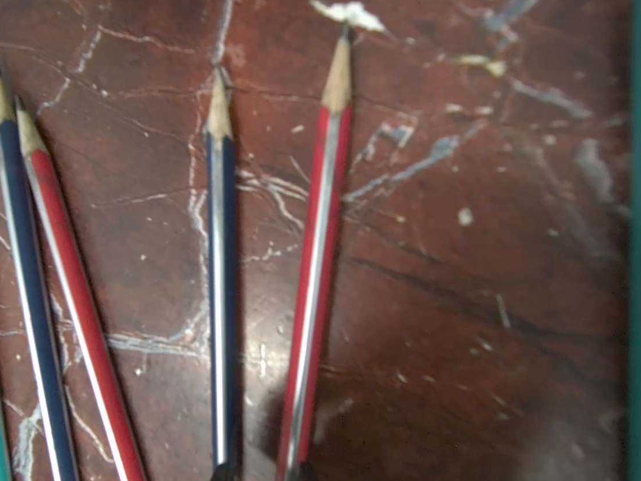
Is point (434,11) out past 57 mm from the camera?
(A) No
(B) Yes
(B)
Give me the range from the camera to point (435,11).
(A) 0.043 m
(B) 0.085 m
(B)
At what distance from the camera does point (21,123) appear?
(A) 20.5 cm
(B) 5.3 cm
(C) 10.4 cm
(C)
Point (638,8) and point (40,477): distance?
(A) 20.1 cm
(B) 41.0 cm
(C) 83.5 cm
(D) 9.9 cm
(A)
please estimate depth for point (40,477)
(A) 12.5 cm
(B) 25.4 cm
(A)
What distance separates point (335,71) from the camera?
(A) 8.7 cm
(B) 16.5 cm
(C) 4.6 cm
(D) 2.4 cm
(A)
